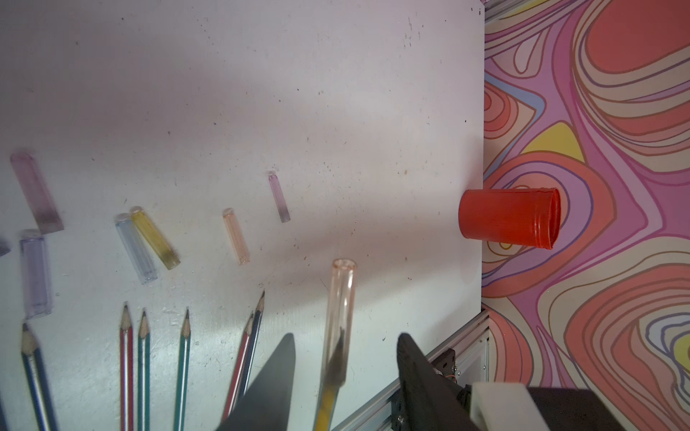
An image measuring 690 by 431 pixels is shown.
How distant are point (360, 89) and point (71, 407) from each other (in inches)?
15.15

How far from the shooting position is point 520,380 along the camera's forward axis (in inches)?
23.51

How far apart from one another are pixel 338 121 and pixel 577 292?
600mm

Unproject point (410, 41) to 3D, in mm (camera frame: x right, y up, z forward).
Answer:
(105, 261, 395)

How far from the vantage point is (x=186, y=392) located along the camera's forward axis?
20.7cm

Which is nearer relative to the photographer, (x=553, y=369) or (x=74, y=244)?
(x=74, y=244)

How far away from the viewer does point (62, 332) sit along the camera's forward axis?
0.528 ft

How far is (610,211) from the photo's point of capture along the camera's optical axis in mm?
467

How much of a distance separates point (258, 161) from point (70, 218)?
136 millimetres

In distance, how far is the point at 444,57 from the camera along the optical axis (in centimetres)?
46.4

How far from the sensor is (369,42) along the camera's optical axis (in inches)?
13.22

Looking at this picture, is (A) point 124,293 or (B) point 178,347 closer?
(A) point 124,293

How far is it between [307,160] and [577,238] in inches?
23.09

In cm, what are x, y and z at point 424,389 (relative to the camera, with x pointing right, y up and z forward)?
(2.2, -4.6, 6.6)

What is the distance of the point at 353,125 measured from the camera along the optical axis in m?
0.32

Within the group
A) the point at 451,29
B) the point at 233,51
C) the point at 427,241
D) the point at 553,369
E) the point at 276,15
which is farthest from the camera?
the point at 553,369

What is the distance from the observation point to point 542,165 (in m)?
0.55

